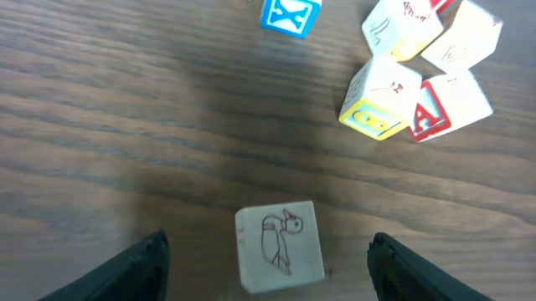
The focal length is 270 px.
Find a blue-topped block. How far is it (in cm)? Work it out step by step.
Location: (289, 15)
Opposite edges: (261, 18), (316, 18)
Span in pixels = 316 - 261 = 55 px
True span: about 3.3 cm
Depth = focal length * true span / span in pixels = 270 * 3.3 / 55 = 16.2 cm
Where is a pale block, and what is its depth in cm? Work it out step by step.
Location: (382, 95)
Opposite edges: (365, 134), (399, 64)
Span in pixels = sqrt((399 - 365)^2 + (134 - 64)^2) = 78 px
True span: about 4.2 cm
Depth = focal length * true span / span in pixels = 270 * 4.2 / 78 = 14.5 cm
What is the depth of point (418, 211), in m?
0.157
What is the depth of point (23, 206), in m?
0.116
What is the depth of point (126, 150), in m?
0.132
